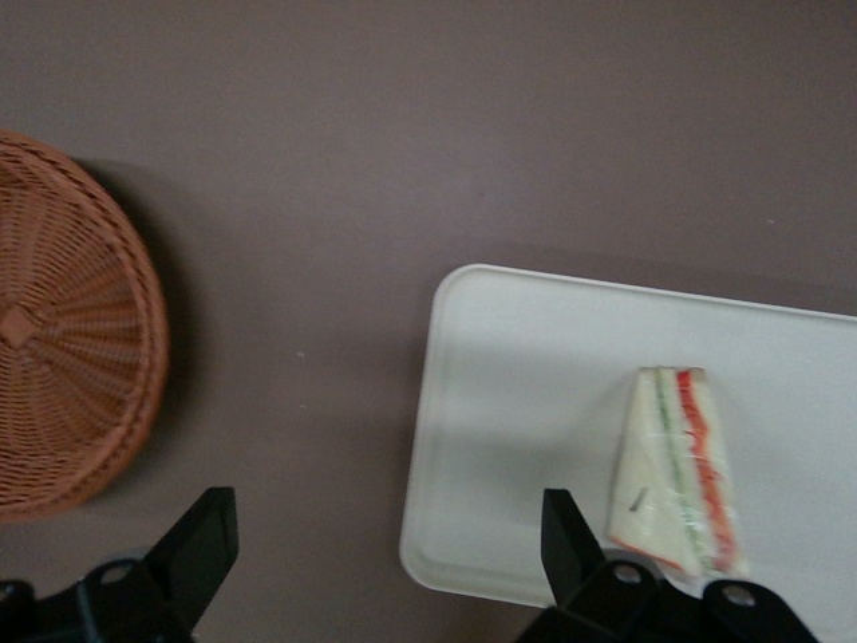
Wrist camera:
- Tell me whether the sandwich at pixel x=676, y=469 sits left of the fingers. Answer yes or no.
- no
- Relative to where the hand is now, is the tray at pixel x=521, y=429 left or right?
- Right, no doubt.
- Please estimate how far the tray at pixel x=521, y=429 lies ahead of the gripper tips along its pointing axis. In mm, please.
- Around 236 millimetres forward.
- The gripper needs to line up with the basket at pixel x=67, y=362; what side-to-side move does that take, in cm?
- About 27.8 centimetres to the left.
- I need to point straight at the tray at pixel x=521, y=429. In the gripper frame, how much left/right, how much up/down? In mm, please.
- Aligning the claw with the tray at pixel x=521, y=429 in the gripper's own frame takes 84 millimetres to the right and 67 millimetres down.
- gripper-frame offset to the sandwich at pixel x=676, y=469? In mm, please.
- The gripper should go 175 millimetres to the right, 70 millimetres down and 168 millimetres forward.
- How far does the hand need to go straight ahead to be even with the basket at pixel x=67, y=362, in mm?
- Around 252 millimetres to go.
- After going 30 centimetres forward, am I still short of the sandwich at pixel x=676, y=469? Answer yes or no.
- no
